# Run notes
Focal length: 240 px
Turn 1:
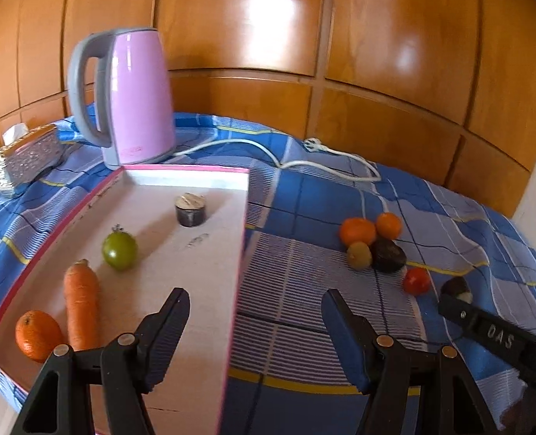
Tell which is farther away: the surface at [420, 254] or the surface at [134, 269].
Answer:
surface at [420, 254]
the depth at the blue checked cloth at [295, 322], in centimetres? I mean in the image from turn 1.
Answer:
17.0
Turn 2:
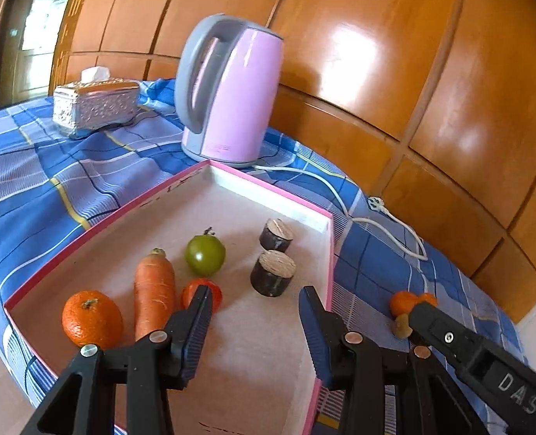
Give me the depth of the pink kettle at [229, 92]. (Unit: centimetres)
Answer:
31.8
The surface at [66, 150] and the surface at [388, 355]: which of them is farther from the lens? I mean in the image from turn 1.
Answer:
surface at [66, 150]
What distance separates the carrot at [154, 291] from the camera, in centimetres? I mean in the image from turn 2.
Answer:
13.4
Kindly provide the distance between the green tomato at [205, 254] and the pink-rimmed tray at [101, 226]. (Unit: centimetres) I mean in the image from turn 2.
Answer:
9.0
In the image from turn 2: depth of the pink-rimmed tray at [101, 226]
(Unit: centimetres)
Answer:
15.6
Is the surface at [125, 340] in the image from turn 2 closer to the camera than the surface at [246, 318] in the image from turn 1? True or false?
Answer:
True.
